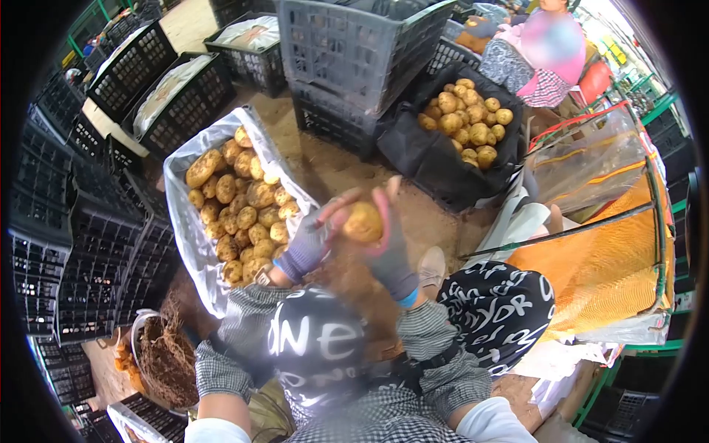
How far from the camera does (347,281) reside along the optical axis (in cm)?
73.7

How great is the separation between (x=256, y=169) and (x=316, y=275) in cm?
40.1

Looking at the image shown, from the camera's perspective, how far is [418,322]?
335 mm

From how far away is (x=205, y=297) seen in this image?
43.0 centimetres

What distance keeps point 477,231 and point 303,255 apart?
2.493 feet

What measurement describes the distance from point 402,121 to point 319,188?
0.40 m

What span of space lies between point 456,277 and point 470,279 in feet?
0.20

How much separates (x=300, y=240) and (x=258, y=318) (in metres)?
0.13

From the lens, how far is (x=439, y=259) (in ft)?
2.47

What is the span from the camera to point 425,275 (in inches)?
28.47

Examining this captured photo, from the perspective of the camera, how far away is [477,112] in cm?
68.8

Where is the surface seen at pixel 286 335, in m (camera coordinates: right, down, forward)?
(-0.079, 0.119, 0.218)

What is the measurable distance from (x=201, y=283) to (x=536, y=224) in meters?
0.95

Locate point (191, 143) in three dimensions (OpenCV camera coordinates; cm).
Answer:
(-50.3, -24.8, 51.5)

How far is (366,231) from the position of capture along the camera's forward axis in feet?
1.08

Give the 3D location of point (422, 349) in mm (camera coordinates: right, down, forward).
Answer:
(103, 201, 321)

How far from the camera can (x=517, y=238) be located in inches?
22.30

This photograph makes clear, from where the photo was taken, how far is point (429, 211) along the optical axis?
0.84 m
